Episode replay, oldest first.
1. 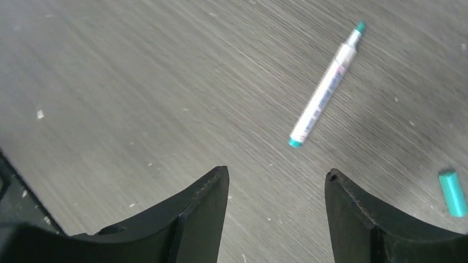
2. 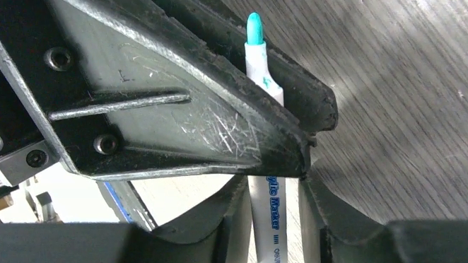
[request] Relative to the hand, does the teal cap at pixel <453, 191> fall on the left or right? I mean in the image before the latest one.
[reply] right
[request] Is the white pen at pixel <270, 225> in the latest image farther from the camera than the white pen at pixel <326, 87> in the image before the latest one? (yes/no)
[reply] no
